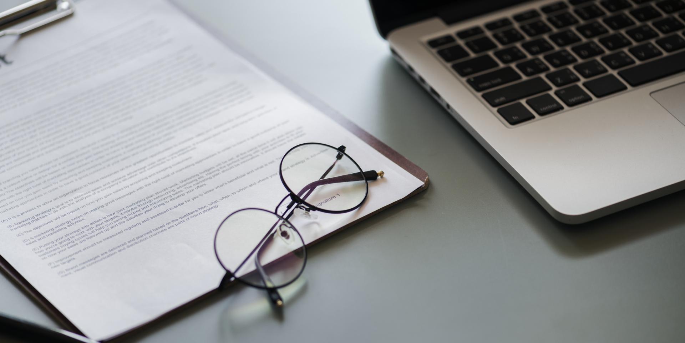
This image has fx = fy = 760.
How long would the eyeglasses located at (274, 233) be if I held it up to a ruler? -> 4.5 inches.
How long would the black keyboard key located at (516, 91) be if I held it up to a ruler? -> 1.8 inches.
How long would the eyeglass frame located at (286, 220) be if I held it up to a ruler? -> 4.6 inches.
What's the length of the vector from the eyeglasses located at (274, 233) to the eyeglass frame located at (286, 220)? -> 0.5 inches.
